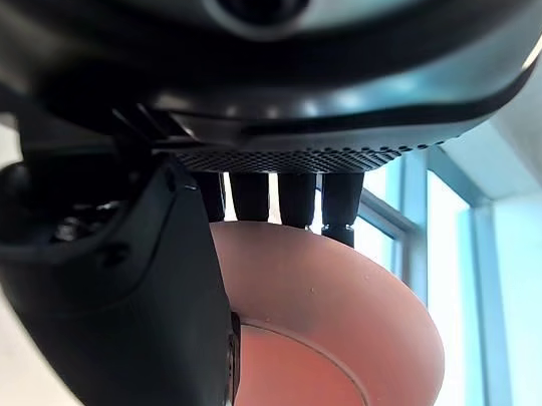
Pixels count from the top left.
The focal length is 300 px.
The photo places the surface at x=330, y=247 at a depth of 0.120 m.
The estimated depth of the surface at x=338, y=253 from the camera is 0.119 m.
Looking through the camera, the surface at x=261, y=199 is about 0.131 m away.
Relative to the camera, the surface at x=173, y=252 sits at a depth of 0.055 m.
